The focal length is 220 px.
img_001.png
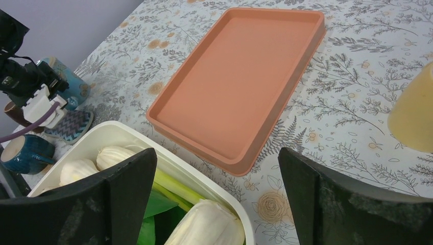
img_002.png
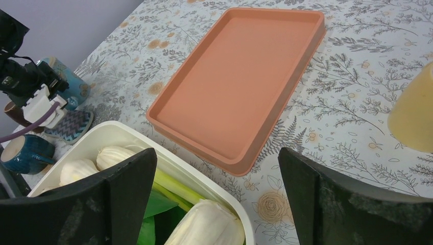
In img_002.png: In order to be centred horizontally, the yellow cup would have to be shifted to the left.
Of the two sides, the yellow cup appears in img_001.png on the right.
